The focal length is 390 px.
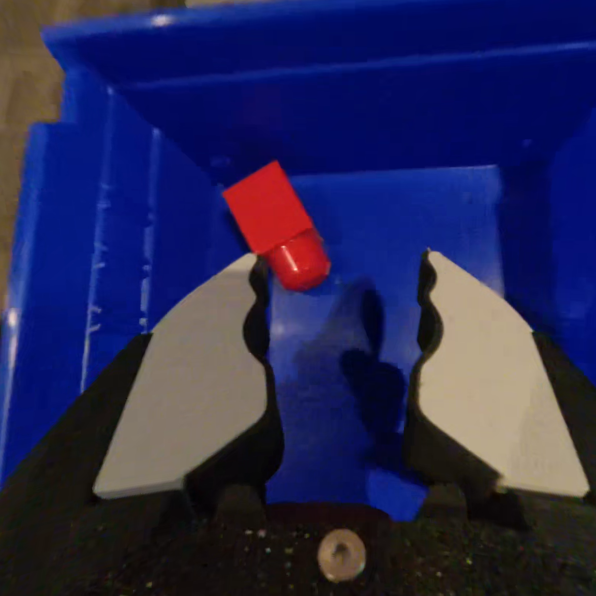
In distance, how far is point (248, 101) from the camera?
0.162 metres

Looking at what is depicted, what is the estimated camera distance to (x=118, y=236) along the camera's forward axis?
16.3cm

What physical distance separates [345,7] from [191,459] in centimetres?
12.9

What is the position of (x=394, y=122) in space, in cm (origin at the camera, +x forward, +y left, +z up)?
(16.8, -4.4, 7.9)

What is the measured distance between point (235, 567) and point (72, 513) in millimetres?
28

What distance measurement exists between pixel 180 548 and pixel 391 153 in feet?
0.613

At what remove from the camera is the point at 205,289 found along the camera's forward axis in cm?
11.1

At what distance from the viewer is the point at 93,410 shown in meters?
0.079

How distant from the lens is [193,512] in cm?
6.7

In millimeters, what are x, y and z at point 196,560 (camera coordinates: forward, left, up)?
(52, 12, -33)

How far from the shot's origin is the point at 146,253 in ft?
0.584

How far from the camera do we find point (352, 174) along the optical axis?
214mm

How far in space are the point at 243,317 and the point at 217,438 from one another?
3.4cm

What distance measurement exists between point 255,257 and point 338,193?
0.354 ft

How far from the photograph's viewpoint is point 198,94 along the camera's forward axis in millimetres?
161

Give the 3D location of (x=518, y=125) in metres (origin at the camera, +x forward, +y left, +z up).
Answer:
(0.161, -0.099, 0.078)

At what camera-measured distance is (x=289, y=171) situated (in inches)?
8.58
